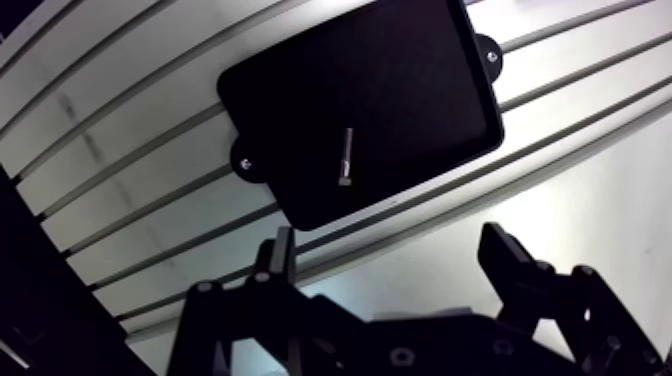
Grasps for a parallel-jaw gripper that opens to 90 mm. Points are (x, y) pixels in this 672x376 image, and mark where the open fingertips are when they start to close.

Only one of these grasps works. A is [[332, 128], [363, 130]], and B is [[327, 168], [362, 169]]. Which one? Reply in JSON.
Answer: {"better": "B", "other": "slips"}

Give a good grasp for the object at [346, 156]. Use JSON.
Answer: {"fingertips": [[318, 166], [371, 167]]}

